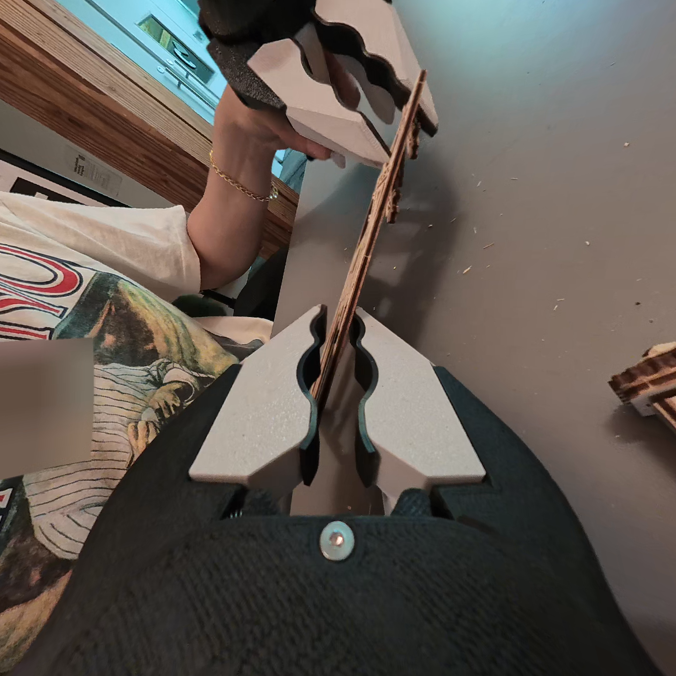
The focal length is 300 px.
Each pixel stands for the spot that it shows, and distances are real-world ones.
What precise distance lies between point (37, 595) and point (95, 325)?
0.20 meters

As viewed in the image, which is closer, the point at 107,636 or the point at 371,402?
the point at 107,636

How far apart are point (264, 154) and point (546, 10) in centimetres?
22.4

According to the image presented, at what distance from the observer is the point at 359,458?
0.08m

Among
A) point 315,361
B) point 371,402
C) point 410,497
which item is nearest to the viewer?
point 410,497

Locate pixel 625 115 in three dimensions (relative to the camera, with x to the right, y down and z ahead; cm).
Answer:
(11.7, -9.1, 12.1)

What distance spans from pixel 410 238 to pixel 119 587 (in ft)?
0.65

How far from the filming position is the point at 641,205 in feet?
0.34

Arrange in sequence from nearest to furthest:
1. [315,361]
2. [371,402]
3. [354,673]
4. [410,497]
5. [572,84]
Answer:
[354,673] < [410,497] < [371,402] < [315,361] < [572,84]

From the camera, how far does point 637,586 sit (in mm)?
74

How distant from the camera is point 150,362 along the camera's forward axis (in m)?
0.29

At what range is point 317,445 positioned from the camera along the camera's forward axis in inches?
3.24

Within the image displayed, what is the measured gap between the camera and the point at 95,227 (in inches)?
13.62

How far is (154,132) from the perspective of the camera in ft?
2.19

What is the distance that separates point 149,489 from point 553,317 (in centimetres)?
13.6

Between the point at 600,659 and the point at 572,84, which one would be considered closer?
the point at 600,659

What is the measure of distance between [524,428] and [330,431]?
10.5 centimetres

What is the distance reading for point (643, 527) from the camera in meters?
0.08

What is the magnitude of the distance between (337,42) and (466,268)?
0.465 ft

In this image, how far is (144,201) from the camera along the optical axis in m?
3.04

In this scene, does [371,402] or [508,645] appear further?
[371,402]

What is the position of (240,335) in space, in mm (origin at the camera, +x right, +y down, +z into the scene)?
(-136, -3, 412)

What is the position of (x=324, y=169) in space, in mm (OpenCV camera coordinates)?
(-17, -211, 372)
